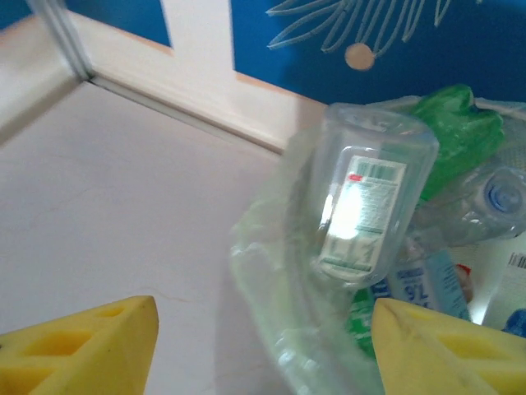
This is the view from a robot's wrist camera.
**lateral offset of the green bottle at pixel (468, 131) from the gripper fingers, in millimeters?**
Measured sideways from the fingers, the position of the green bottle at pixel (468, 131) is 135 millimeters to the right.

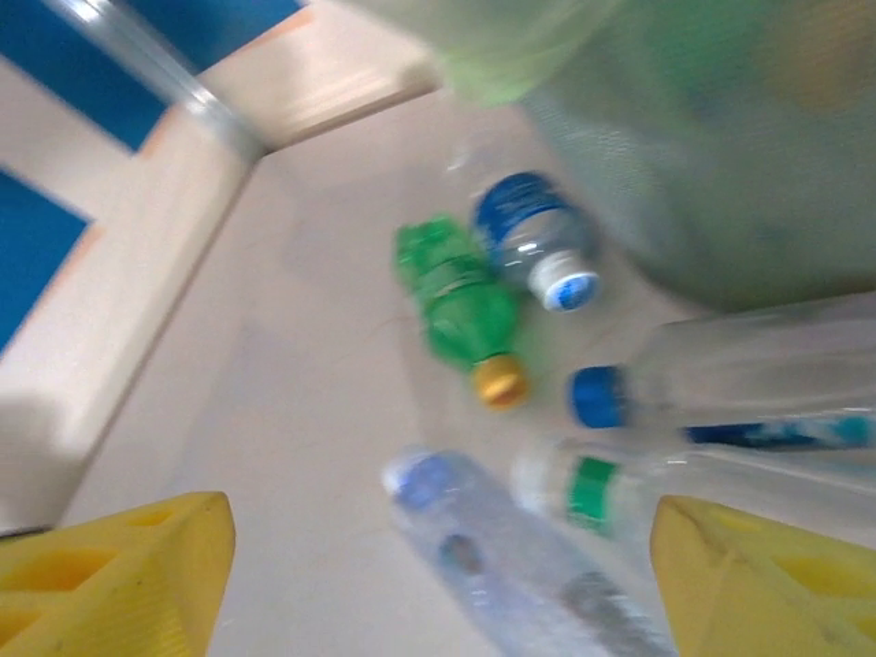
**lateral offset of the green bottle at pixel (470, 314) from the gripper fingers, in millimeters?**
Measured sideways from the fingers, the position of the green bottle at pixel (470, 314) is 16 millimeters to the right.

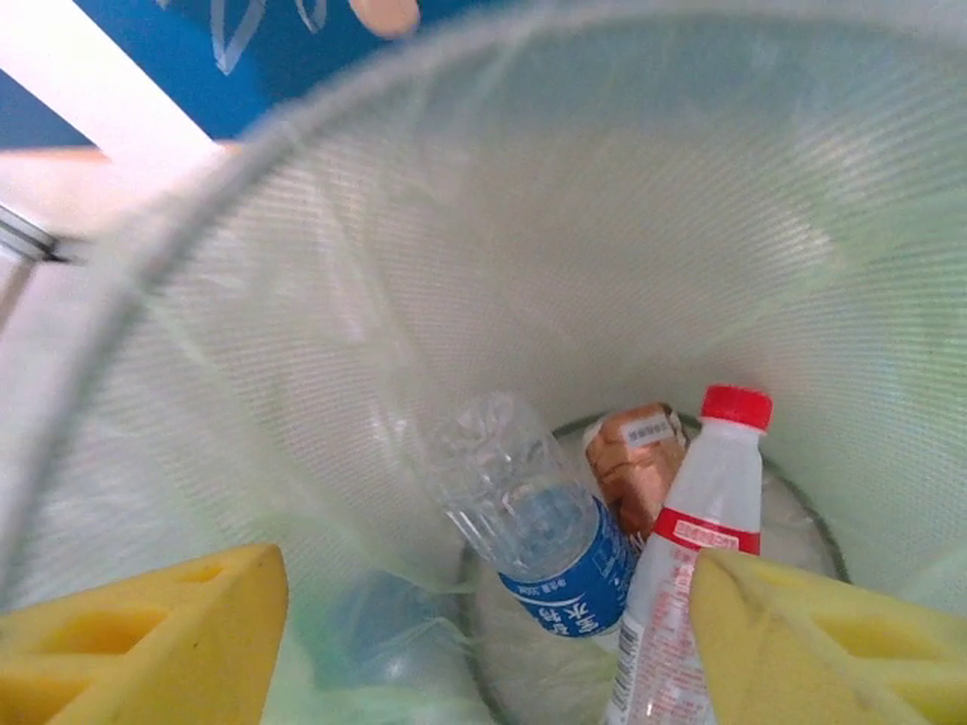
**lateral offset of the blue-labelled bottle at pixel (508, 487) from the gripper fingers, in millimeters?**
Measured sideways from the fingers, the position of the blue-labelled bottle at pixel (508, 487) is 10 millimeters to the right.

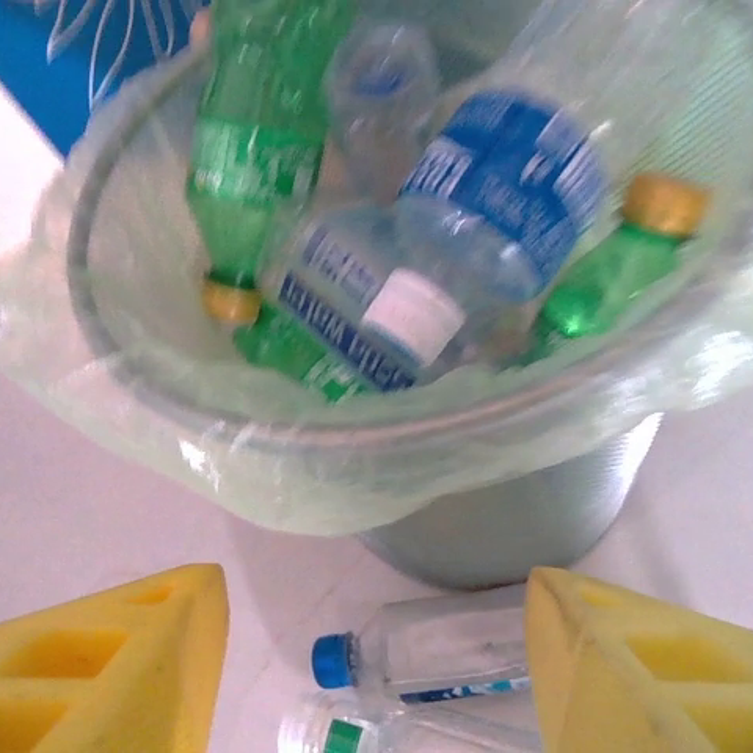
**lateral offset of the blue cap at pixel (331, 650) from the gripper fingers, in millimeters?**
Measured sideways from the fingers, the position of the blue cap at pixel (331, 650) is 25 millimeters to the left.

